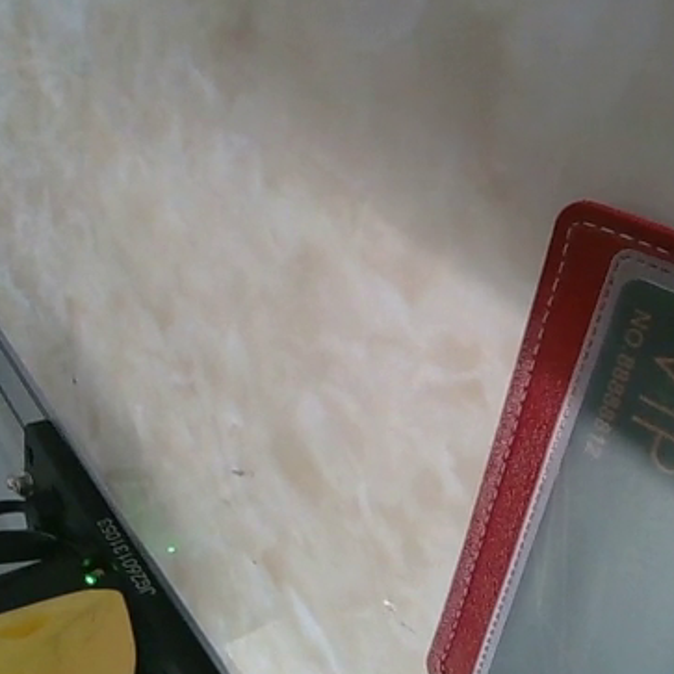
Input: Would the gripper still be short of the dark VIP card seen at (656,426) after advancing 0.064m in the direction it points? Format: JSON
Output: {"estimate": false}
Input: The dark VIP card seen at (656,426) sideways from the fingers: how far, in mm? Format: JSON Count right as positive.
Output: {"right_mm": 38}
